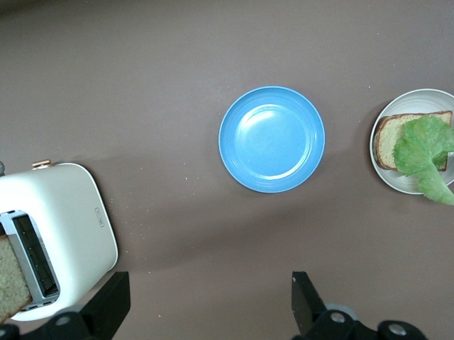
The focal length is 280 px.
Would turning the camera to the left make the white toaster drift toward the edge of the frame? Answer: no
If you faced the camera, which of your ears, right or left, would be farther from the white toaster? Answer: left
